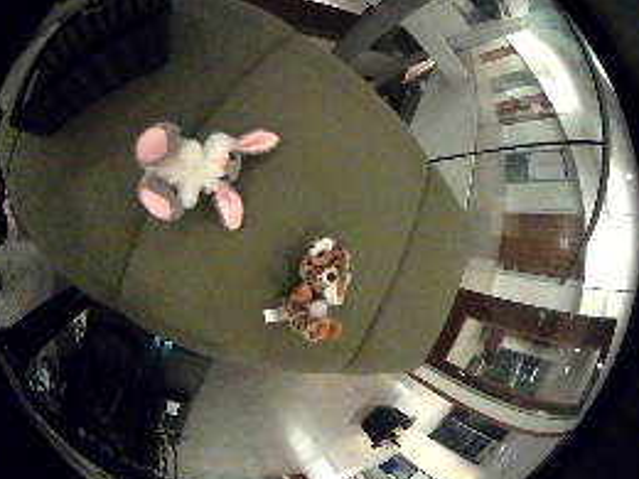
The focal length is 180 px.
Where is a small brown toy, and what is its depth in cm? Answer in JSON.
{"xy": [325, 268], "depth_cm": 28.3}
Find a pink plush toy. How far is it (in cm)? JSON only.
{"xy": [183, 165], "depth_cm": 20.1}
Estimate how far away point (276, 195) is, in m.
0.32
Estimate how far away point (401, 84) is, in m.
4.49
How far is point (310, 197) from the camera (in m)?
0.35
